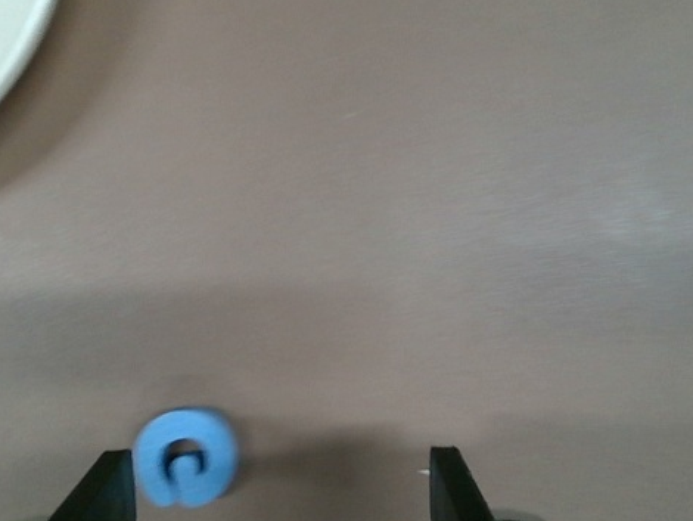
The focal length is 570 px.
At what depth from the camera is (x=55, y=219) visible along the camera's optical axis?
7.59 inches

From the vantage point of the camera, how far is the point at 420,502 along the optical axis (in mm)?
190

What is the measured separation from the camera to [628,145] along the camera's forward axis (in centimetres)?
19.6

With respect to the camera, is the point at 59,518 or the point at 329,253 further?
the point at 329,253

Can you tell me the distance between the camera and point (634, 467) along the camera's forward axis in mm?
191

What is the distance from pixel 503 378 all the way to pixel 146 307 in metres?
0.122

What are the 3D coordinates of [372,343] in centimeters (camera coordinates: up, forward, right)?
(-2.8, 19.2, 0.8)

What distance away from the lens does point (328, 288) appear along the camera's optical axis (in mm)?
193

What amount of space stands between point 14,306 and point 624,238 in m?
0.209

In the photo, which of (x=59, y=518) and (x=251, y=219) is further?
(x=251, y=219)

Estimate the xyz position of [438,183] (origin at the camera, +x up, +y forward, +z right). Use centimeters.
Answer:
(2.6, 19.4, 3.1)

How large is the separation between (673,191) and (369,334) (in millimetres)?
113

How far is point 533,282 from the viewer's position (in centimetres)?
19.3

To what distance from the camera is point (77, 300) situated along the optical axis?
192 millimetres

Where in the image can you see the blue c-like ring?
(186,456)

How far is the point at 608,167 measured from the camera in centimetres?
19.5
